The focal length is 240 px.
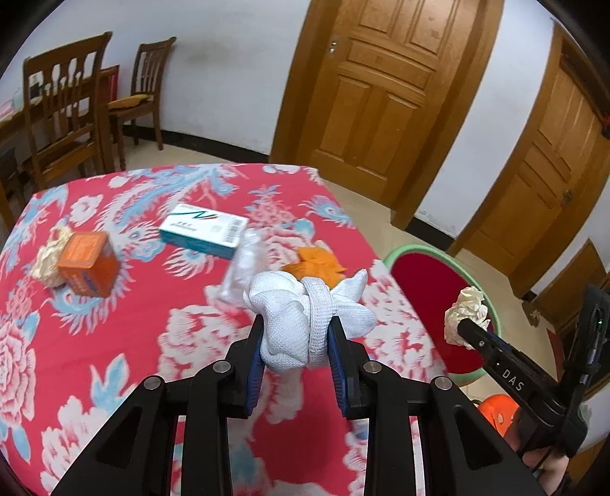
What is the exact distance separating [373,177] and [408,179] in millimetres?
244

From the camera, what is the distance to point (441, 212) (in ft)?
4.09

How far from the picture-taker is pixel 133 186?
27.8cm

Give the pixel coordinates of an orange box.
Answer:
[88, 263]

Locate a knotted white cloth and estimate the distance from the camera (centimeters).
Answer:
[305, 320], 11.0 centimeters

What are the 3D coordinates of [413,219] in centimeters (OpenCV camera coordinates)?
(72.1, -26.1, 134.7)

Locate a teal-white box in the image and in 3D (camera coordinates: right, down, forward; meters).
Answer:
[201, 228], at (-0.101, -0.034, 0.228)

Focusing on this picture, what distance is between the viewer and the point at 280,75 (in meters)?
1.03

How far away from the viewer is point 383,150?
52.52 inches

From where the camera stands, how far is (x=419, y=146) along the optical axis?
122.0 centimetres

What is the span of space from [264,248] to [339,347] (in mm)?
149

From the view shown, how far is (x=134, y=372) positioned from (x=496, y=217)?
1.95m

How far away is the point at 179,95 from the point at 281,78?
0.80 meters

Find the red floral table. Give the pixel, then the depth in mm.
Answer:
[114,362], 132 mm

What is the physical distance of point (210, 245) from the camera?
0.734ft

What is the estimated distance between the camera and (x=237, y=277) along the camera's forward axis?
0.19 metres

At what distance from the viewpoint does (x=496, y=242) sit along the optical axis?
1.36m

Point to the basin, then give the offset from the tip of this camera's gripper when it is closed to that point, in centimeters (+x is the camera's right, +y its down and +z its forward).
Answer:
(419, 275), offset (22.9, -0.8, 27.8)

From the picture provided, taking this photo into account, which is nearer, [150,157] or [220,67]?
[220,67]

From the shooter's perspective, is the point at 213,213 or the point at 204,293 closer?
the point at 204,293

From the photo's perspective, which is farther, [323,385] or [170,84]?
[170,84]

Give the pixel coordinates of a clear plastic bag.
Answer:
(244, 263)

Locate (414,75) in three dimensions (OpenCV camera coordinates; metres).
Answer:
(0.675, -1.089, 0.934)
